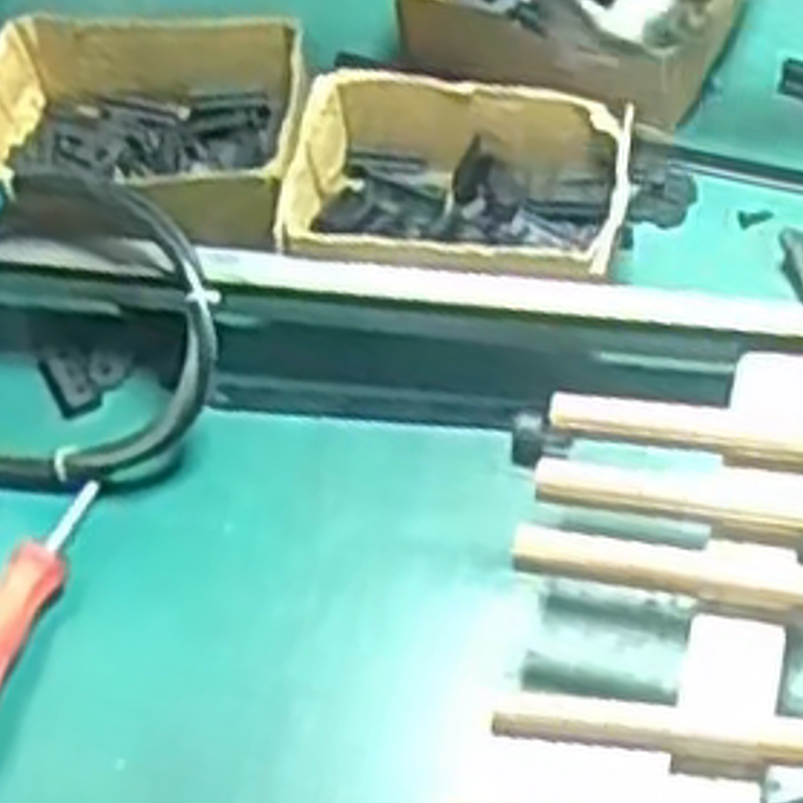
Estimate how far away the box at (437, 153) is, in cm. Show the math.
Endpoints: (288, 164), (631, 193)
Physical size: about 14.6 cm
Apparent size = sqrt((631 - 288)^2 + (193 - 164)^2) = 344 px
Focal length: about 1770 px
Depth = focal length * physical size / apparent size = 1770 * 14.6 / 344 = 75.1 cm
